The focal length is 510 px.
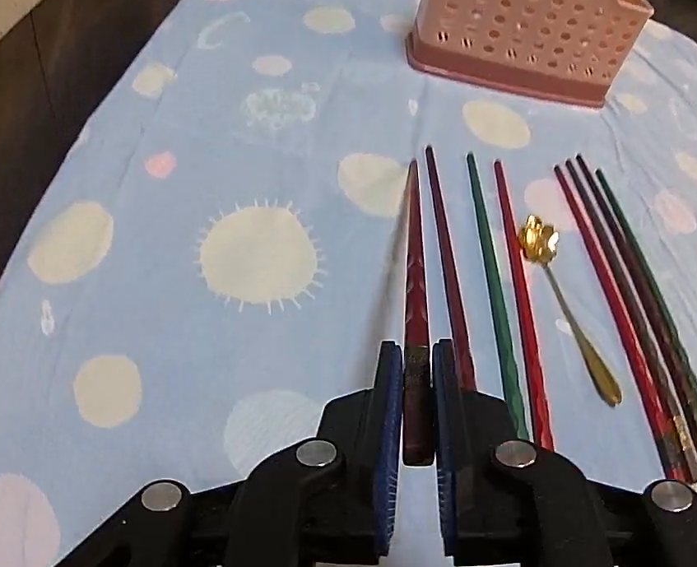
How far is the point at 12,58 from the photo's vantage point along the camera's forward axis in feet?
1.168

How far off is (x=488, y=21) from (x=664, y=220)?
201 mm

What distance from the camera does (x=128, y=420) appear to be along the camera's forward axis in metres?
0.201

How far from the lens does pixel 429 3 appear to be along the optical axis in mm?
336

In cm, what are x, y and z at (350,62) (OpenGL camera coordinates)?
(-0.1, 17.0, -36.7)

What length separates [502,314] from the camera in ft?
0.824

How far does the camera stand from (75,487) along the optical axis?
0.590 ft

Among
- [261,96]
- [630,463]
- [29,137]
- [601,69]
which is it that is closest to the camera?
[630,463]

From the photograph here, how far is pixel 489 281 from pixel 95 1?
537 millimetres

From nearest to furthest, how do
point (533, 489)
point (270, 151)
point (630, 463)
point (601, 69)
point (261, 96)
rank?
point (533, 489) < point (630, 463) < point (270, 151) < point (261, 96) < point (601, 69)

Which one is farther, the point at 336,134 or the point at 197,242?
the point at 336,134

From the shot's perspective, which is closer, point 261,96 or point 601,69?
point 261,96

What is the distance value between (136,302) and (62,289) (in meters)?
0.043

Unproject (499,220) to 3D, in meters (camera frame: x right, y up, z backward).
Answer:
(0.091, 0.037, -0.294)

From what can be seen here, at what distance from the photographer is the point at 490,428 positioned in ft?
0.277

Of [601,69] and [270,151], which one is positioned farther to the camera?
[601,69]

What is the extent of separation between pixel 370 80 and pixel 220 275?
20.0 cm

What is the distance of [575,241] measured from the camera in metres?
0.293

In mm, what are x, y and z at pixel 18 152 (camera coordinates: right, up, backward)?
(-331, 115, -411)

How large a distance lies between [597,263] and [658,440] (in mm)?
116

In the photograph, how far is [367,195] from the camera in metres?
0.290

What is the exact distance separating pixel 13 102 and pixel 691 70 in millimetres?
774

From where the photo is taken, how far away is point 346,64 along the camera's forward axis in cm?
36.5
